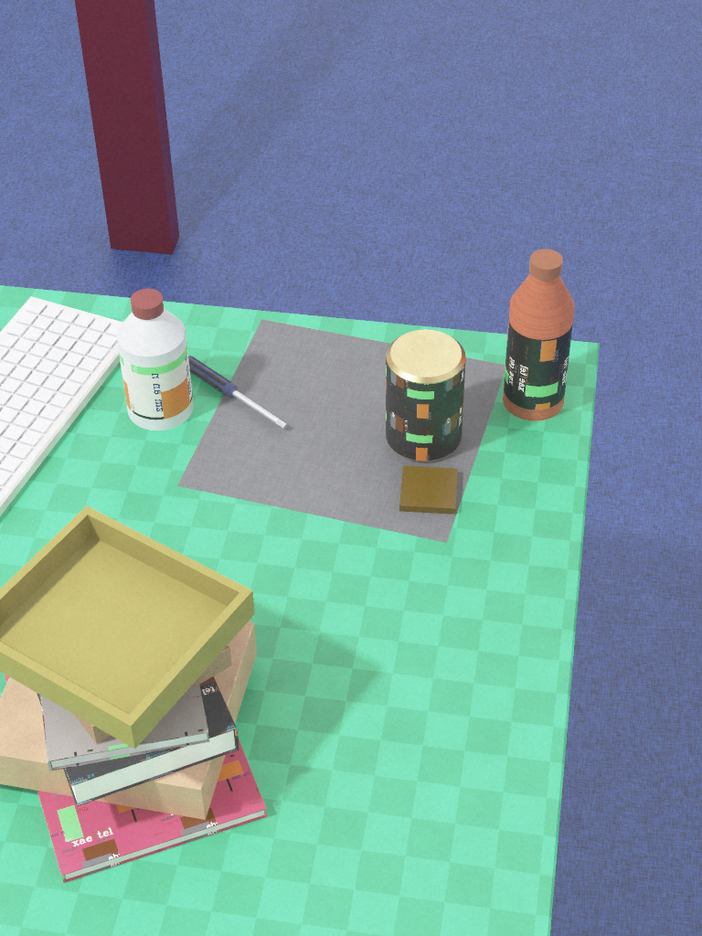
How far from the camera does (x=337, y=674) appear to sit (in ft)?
4.620

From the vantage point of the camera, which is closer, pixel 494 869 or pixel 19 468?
pixel 494 869

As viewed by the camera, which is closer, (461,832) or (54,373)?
(461,832)

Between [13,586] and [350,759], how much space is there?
0.307 metres

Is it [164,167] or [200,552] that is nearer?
[200,552]

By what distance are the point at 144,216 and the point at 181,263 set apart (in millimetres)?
113

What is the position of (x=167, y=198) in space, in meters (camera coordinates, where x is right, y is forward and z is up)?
(-0.338, 3.037, 0.496)

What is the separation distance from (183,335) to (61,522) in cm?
21.1

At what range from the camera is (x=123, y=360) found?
1568mm

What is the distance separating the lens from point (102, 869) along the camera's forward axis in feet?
4.192

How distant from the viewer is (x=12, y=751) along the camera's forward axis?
4.232ft

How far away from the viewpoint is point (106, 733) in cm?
124.3

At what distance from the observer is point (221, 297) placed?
303.8cm

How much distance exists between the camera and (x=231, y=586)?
1282mm

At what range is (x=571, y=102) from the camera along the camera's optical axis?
3.469 m

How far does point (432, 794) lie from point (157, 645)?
0.253 m

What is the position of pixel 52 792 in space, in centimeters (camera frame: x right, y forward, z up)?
(-23.8, 131.3, -25.9)
